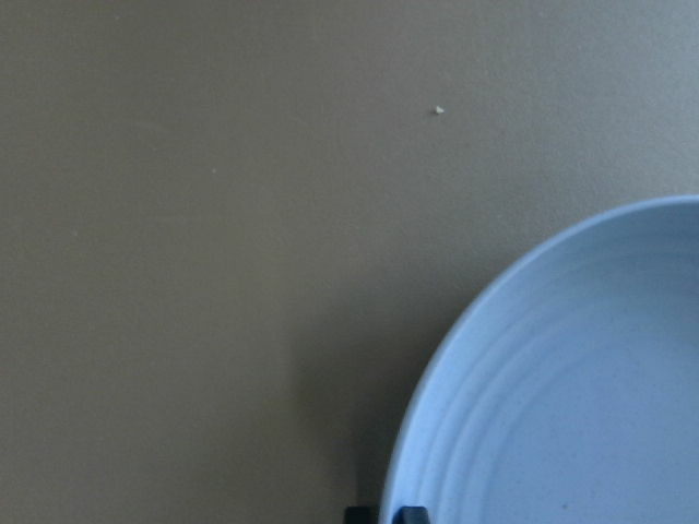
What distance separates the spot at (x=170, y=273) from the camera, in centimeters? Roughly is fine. 15
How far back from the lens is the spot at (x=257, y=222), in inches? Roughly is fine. 6
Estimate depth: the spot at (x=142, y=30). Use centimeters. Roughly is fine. 15
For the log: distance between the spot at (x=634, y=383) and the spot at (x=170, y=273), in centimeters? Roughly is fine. 16
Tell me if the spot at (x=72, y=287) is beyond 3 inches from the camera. Yes.
